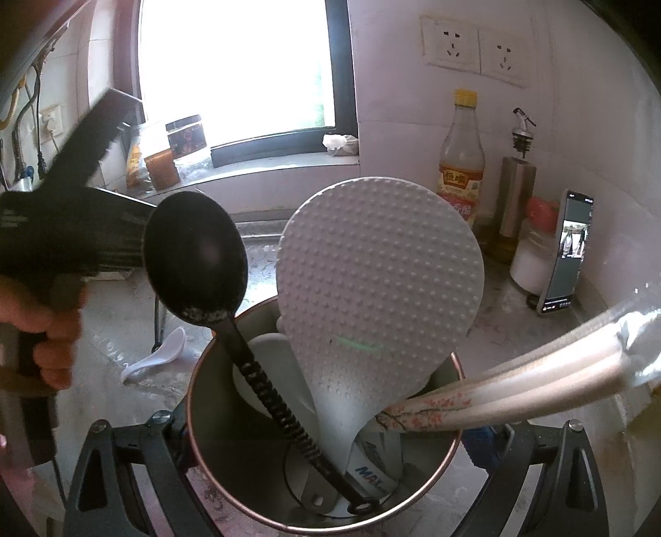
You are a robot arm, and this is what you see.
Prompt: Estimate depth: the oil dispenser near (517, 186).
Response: Roughly 283 mm.

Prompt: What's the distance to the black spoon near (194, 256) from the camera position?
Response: Roughly 78 mm.

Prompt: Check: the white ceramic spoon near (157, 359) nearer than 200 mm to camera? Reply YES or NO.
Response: NO.

